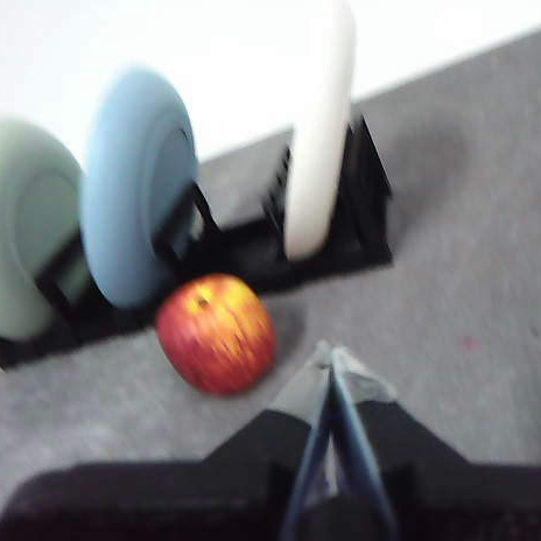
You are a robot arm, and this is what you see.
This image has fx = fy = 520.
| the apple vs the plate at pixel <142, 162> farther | the plate |
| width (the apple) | 6.8cm |
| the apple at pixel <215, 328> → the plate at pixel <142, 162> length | 13.7cm |
